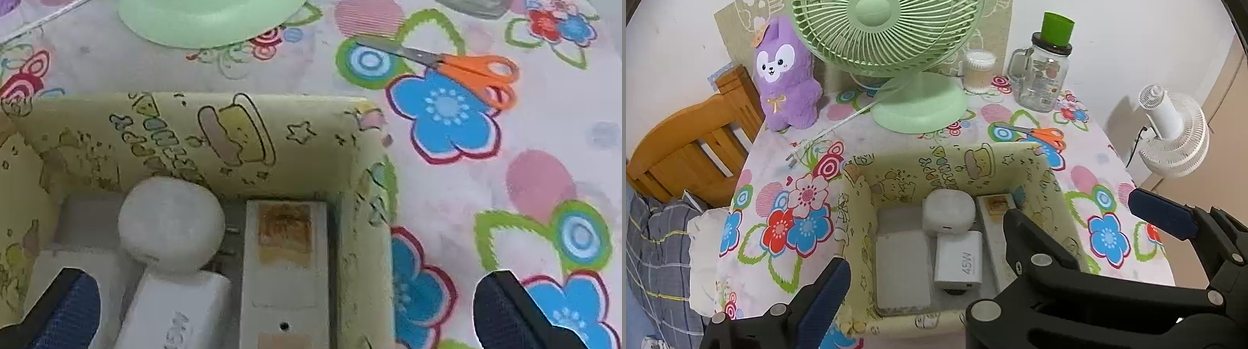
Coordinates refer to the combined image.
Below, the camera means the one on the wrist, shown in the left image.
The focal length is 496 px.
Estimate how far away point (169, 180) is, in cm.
24.9
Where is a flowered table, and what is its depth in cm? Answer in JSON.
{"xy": [595, 152], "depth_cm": 30.9}
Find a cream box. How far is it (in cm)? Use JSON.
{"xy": [362, 257], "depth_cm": 18.7}
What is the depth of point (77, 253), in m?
0.244
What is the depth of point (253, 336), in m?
0.226
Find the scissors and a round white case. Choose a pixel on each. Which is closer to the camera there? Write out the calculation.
Scissors: at (459, 68), depth ≈ 35.5 cm
Round white case: at (173, 225), depth ≈ 23.4 cm
Depths: 23.4 < 35.5
Closer to the camera: round white case
